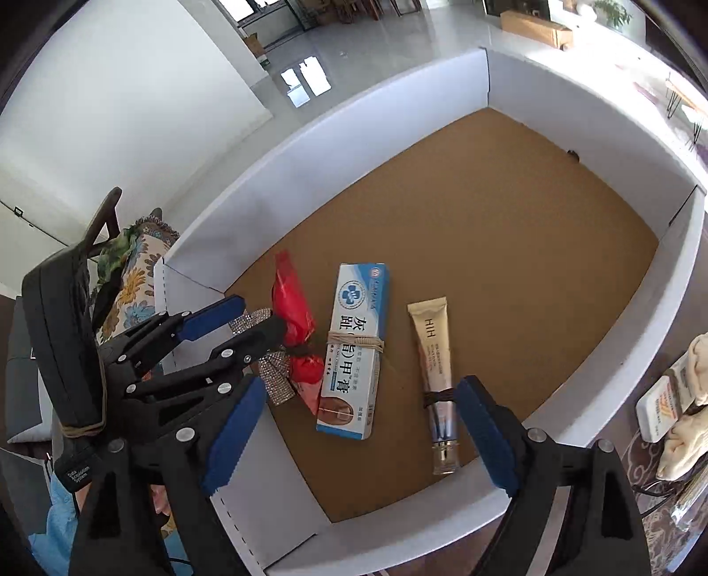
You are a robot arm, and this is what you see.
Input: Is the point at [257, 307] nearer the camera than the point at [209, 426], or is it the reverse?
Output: The point at [209, 426]
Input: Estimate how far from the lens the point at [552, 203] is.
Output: Around 20.3 cm
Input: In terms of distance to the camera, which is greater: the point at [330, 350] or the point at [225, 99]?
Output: The point at [225, 99]
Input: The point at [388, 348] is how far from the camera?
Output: Around 21.8 cm
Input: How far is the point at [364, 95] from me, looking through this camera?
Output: Around 20.1 cm
